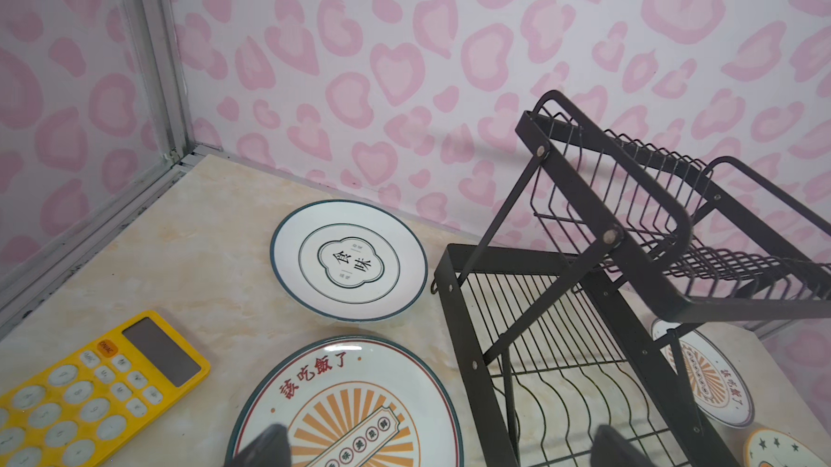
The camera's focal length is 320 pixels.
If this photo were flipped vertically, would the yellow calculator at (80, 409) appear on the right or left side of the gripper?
Left
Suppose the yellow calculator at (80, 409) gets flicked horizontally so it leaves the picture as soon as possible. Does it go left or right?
Left
